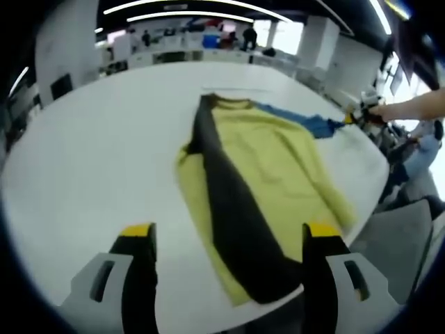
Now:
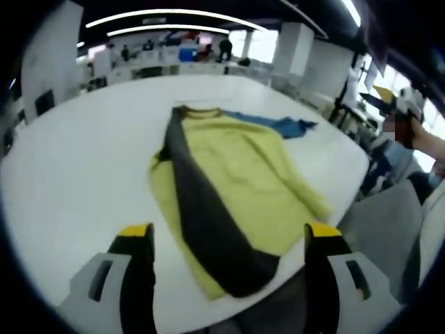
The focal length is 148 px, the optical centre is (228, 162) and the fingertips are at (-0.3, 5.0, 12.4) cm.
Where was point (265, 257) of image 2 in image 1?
[294, 265]
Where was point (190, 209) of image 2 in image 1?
[222, 209]
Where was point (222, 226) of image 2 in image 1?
[255, 231]
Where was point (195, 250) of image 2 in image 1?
[223, 252]
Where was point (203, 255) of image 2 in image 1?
[232, 259]
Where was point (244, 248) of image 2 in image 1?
[274, 254]
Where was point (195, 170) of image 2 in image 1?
[227, 166]
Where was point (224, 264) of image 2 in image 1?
[253, 270]
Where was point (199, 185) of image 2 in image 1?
[231, 183]
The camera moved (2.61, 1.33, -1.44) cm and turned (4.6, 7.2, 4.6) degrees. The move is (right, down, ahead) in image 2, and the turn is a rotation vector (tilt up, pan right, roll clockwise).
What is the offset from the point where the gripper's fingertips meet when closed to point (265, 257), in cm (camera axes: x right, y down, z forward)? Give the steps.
Match in image 1: (294, 265)
Lens distortion: too large to triangulate
Depth ≈ 15.3 cm
Right of the camera ≈ 4.6 cm
Down from the camera ≈ 11.9 cm
Offset = (right, down, depth) - fingertips = (4.6, 11.9, 15.3) - (-0.3, 5.0, 12.4) = (4.9, 6.9, 2.9) cm
Is that point where the fingertips would close? no
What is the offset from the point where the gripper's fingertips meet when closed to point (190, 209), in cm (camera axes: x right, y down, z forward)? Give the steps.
Match in image 1: (222, 209)
Lens distortion: too large to triangulate
Depth ≈ 17.4 cm
Right of the camera ≈ -4.7 cm
Down from the camera ≈ 5.9 cm
Offset = (right, down, depth) - fingertips = (-4.7, 5.9, 17.4) - (-0.3, 5.0, 12.4) = (-4.4, 0.9, 5.0) cm
Is that point where the fingertips would close? no
